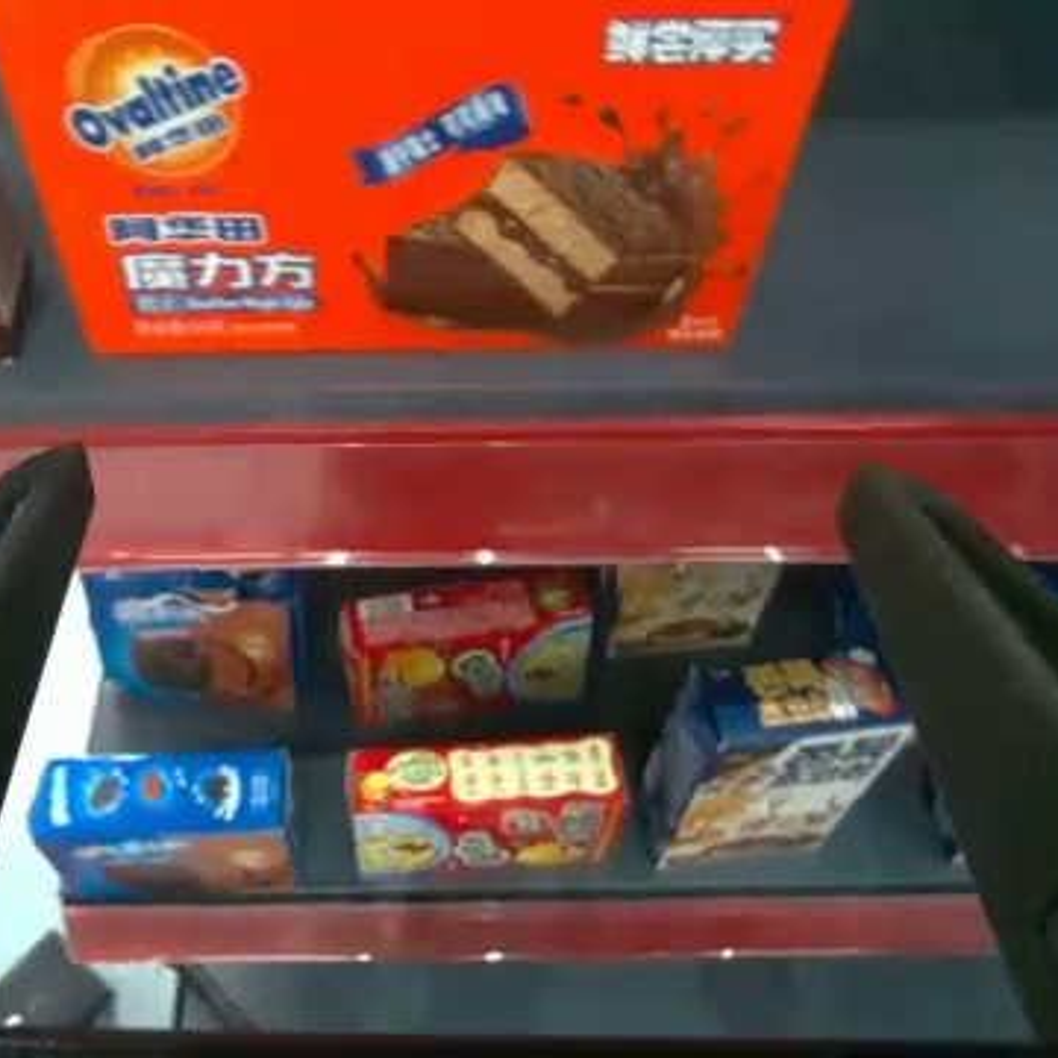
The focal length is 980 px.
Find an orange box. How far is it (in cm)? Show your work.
Location: (418, 174)
Edge pixels: (36, 177), (786, 177)
Size in the image = 786 - 36 = 750 px
Actual size ≈ 15.7 cm
Distance from the camera = focal length × actual size / size in the image = 980 × 15.7 / 750 = 20.5 cm
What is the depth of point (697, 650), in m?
0.62
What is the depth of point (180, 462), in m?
0.23
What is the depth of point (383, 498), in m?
0.24
